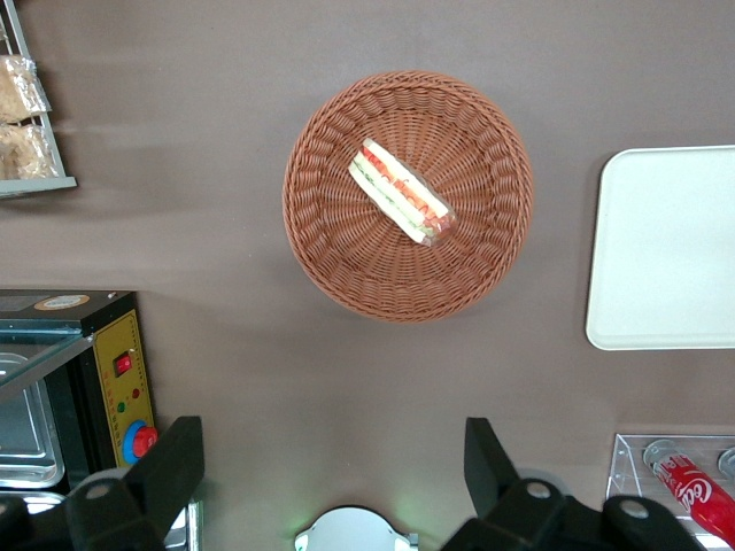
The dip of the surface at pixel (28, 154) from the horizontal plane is 13 deg.
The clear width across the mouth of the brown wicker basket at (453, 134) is 0.27 metres.
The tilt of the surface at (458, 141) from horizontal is 5 deg.
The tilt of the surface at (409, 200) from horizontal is 42 deg.
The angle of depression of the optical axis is 74 deg.
